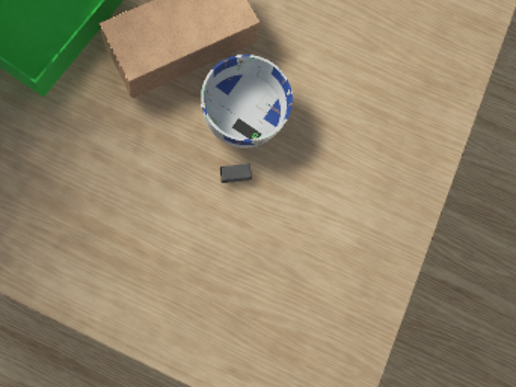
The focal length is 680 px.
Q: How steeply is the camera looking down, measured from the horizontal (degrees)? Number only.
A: 76
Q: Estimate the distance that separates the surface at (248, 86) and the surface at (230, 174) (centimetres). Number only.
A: 15.9
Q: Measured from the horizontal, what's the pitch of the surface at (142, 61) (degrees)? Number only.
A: 0
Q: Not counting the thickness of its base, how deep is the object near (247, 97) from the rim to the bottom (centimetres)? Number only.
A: 6.1
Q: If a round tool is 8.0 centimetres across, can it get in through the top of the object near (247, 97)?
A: Yes.
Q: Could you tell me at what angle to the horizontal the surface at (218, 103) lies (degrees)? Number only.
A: 0
